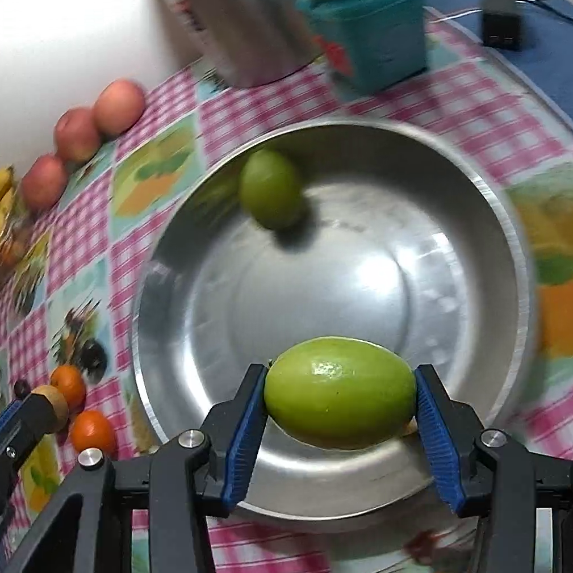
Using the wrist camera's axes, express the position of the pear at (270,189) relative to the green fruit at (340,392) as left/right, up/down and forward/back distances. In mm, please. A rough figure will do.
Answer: 41 millimetres to the left, 88 millimetres up and 102 millimetres forward.
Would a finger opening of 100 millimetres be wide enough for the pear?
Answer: Yes.
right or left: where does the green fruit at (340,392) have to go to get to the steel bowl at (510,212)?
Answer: Right.
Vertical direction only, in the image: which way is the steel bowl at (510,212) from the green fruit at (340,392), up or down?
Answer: Up.
